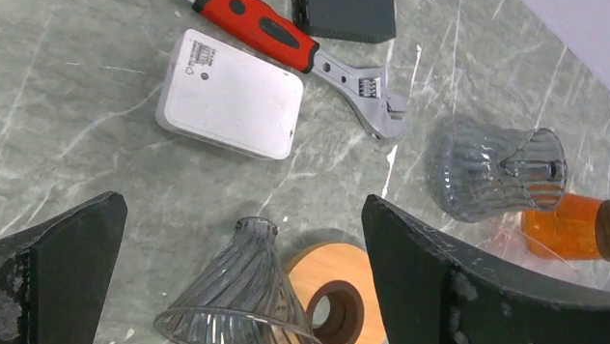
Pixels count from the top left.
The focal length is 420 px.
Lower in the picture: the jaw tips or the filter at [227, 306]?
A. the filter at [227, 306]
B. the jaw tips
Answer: A.
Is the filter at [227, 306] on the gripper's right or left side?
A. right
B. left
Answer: B.
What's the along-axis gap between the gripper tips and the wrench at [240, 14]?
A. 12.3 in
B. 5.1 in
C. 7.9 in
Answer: C.
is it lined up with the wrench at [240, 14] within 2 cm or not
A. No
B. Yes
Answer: A.
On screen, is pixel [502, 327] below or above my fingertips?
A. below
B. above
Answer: A.
